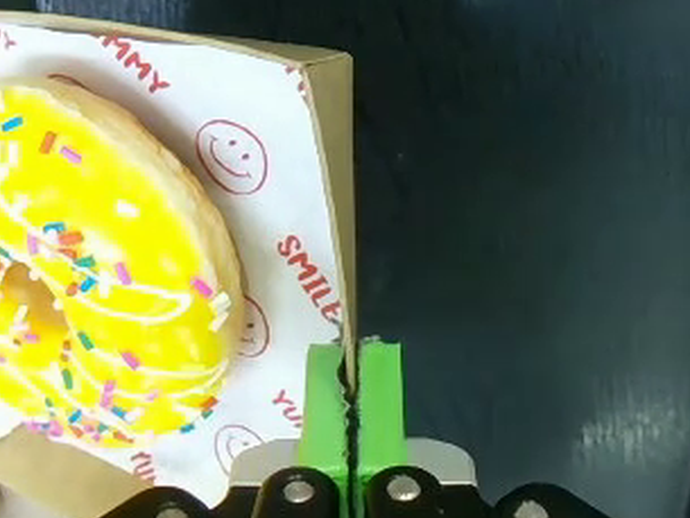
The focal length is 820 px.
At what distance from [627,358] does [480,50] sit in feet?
0.412

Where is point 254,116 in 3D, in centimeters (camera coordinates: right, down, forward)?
(-1.6, -2.5, 14.0)

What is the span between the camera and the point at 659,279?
0.899 ft

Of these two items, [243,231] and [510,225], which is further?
[510,225]

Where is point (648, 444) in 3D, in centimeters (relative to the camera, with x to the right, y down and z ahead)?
(11.9, 7.5, 30.4)

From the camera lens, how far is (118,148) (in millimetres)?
137

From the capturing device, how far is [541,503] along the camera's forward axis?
0.331 feet

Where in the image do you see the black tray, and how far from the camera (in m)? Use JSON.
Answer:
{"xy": [562, 19], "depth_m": 0.244}

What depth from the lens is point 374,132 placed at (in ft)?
0.895

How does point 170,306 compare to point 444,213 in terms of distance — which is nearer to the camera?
point 170,306

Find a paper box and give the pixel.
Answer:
(331, 179)

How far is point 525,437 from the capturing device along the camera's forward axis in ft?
1.030

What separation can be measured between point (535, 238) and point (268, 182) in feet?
0.501

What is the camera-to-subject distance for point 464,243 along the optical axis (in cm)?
28.4

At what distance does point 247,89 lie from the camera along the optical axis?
0.138 meters

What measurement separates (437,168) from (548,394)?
0.325ft

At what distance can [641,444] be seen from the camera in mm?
305

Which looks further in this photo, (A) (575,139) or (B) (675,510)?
(B) (675,510)

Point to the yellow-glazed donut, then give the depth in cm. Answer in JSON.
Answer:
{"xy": [66, 259], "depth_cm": 14.6}

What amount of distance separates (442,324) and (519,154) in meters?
0.071
